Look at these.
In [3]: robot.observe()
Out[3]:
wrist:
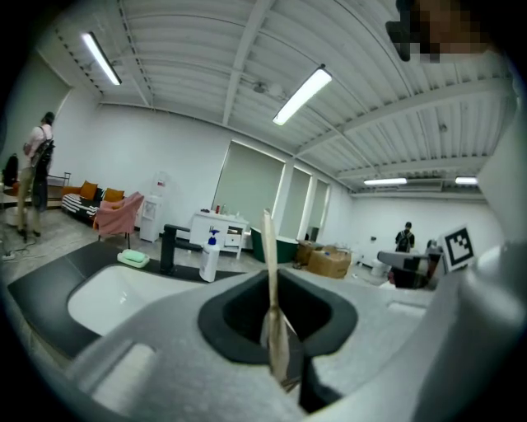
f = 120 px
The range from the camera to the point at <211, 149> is 240 cm.
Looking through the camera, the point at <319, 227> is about 385 cm away.
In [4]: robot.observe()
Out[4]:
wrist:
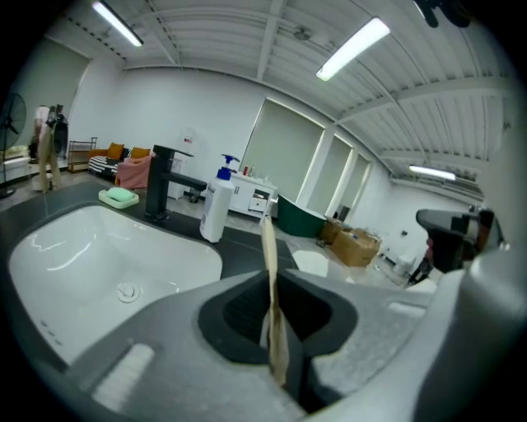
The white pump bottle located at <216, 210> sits 23 cm from the camera.
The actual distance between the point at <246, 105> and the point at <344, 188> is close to 297 cm.
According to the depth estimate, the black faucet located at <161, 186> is 23 cm from the camera.
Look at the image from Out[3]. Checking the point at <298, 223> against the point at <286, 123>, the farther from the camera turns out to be the point at <298, 223>.
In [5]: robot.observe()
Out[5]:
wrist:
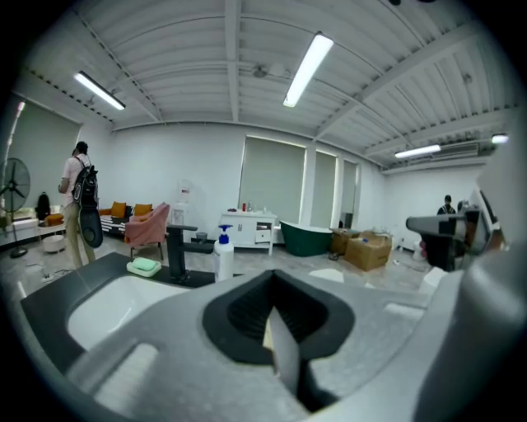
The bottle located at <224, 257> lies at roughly 31 cm from the camera.
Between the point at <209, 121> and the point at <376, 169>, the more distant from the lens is the point at <376, 169>.
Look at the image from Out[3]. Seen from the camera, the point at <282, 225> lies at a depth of 328 cm.
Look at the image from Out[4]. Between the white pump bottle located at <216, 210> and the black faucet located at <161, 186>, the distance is 16 cm.
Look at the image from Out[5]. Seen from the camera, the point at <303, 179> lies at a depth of 291 cm.
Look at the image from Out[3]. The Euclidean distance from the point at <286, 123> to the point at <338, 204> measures 312 cm.
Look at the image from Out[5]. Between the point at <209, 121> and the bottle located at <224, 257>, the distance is 292 cm.
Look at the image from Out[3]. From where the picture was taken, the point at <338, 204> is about 396 cm away.
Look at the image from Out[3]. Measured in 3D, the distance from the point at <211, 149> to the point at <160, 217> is 173 cm.
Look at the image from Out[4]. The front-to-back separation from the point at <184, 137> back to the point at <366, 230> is 39 cm.
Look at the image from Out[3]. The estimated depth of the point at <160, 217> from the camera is 190 cm.
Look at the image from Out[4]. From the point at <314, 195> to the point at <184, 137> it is 297 cm.
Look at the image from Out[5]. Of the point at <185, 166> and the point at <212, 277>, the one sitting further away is the point at <185, 166>.
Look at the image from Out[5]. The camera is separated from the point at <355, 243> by 197 cm.
